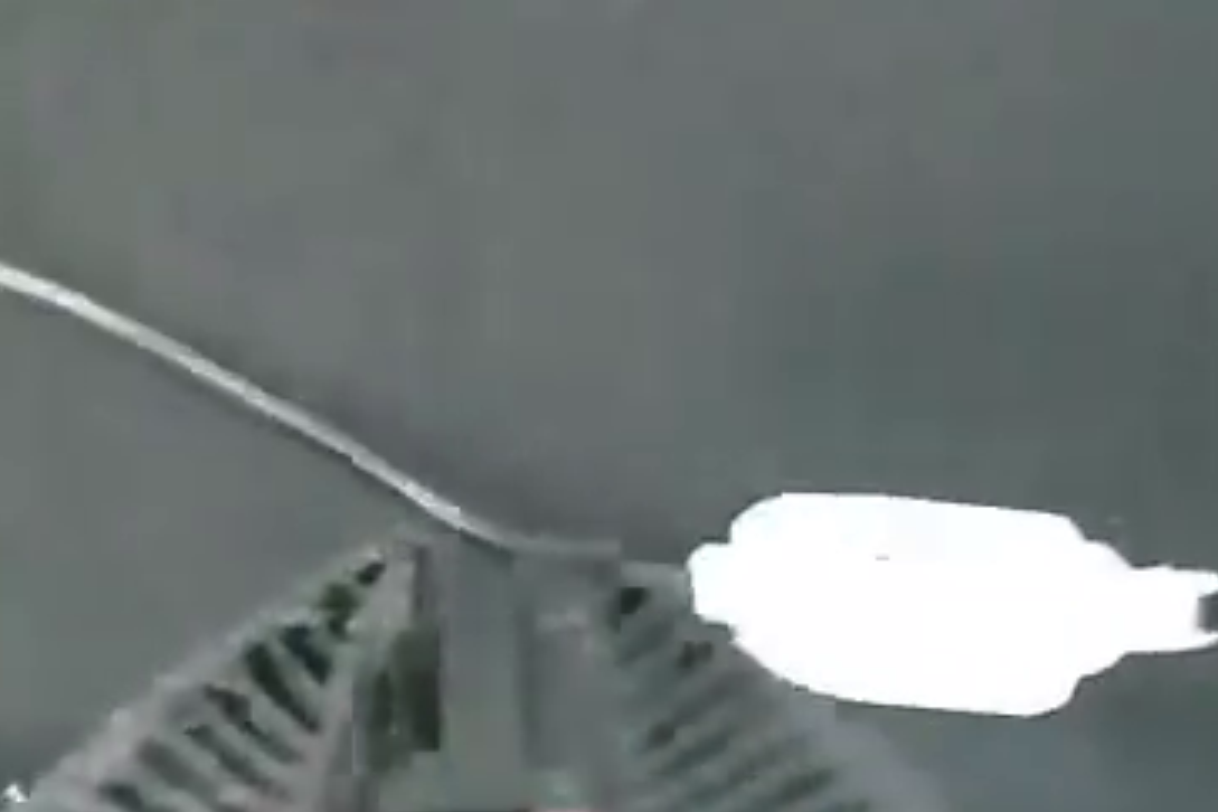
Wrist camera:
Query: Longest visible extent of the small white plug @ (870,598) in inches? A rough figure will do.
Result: Around 3in, longest side.
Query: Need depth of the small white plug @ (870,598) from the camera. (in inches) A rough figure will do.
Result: It's roughly 9in from the lens.
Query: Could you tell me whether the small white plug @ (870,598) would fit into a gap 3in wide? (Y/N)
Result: Y
